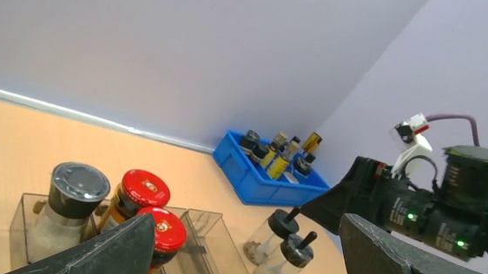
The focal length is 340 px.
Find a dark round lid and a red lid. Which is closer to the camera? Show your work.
Dark round lid: at (281, 221), depth ≈ 65.3 cm
Red lid: at (145, 188), depth ≈ 43.0 cm
Compare the depths: 43.0 < 65.3
Closer: red lid
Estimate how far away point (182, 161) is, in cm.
80.7
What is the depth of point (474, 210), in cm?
35.1
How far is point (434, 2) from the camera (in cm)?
91.7
